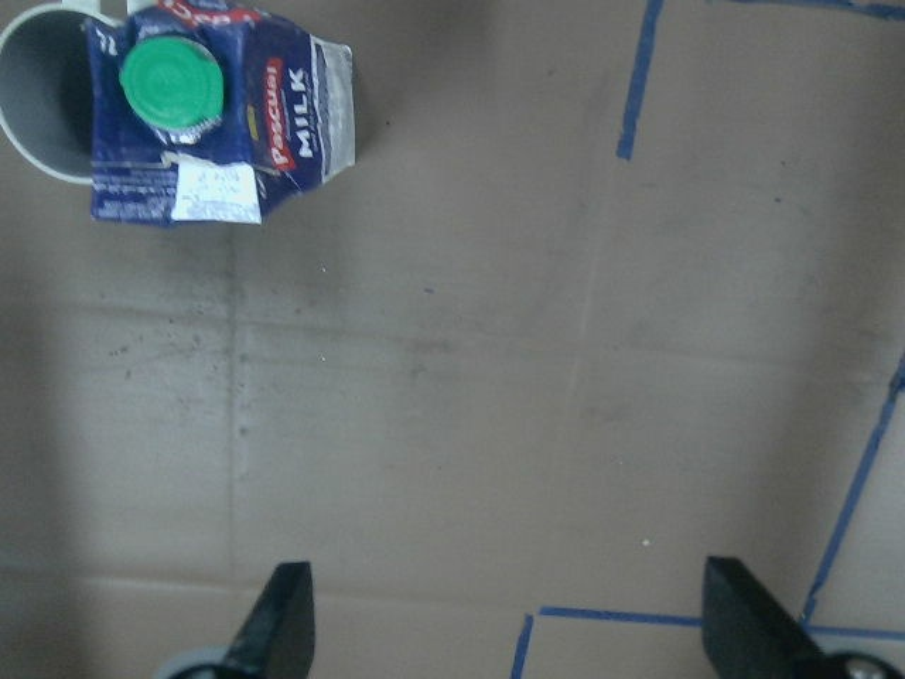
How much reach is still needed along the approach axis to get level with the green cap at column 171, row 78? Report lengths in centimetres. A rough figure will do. About 8 cm, forward only.
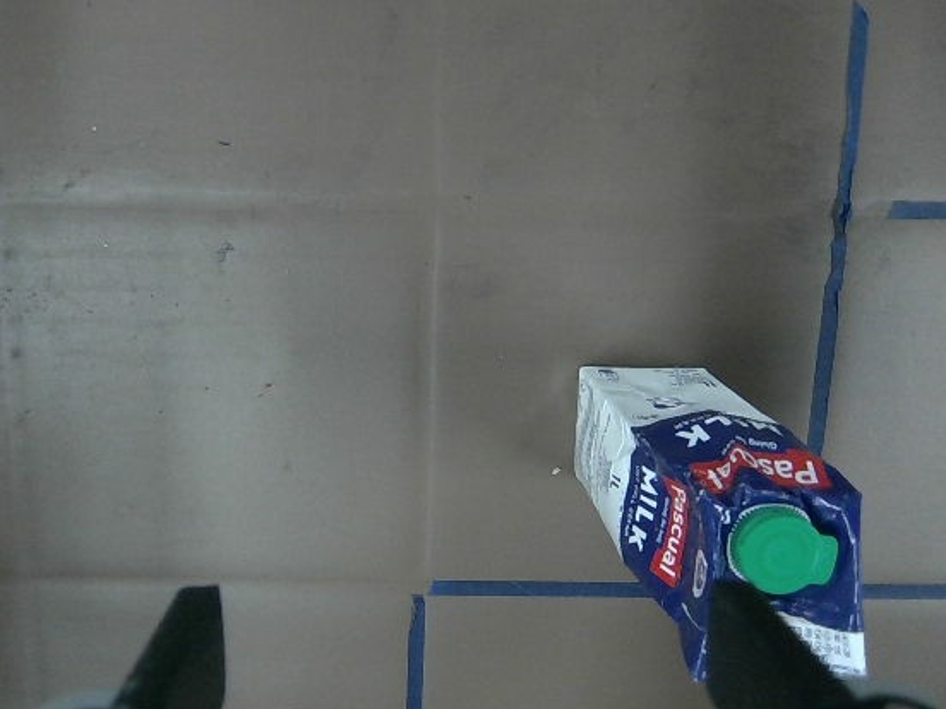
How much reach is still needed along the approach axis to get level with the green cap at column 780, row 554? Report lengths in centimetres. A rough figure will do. About 12 cm, forward only.
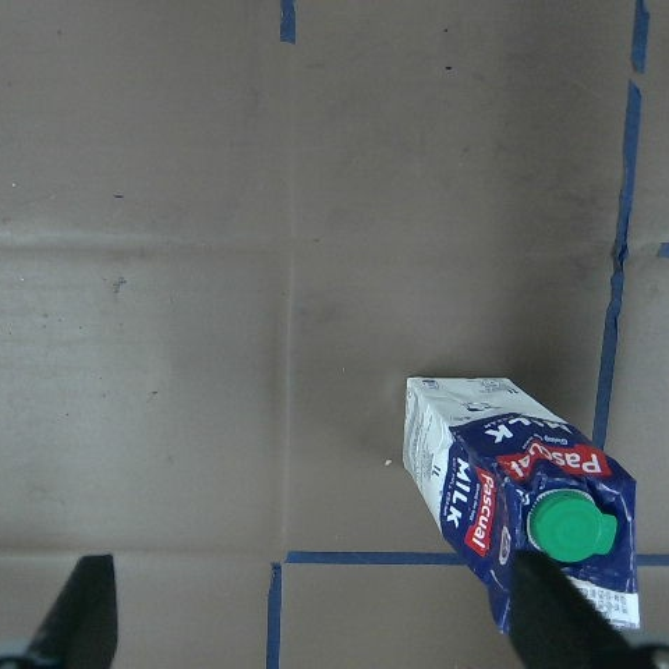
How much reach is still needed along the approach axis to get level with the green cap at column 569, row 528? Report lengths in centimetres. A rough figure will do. About 12 cm, forward only.
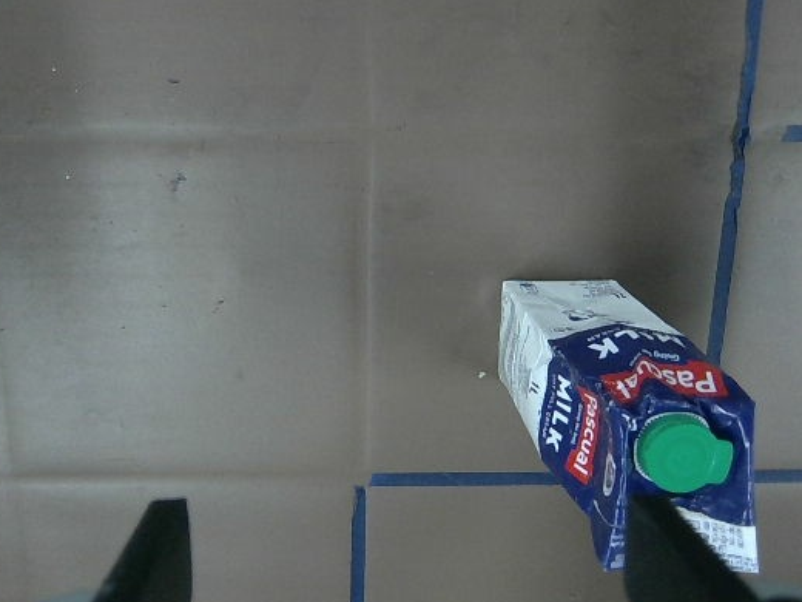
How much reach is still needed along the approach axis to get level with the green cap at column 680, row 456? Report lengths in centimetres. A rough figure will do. About 12 cm, forward only.
